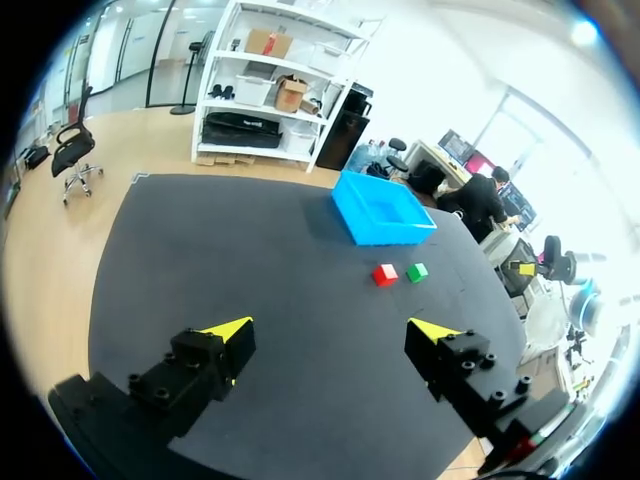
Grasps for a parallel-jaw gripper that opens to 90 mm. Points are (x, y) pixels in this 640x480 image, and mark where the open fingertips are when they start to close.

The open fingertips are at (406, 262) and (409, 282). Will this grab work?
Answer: No

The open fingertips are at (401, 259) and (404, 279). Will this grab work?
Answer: No

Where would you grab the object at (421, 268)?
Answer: [[408, 263], [420, 287]]

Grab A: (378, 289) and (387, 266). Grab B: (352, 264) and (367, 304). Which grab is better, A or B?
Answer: A

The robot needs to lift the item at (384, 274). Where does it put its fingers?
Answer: [[372, 265], [394, 289]]

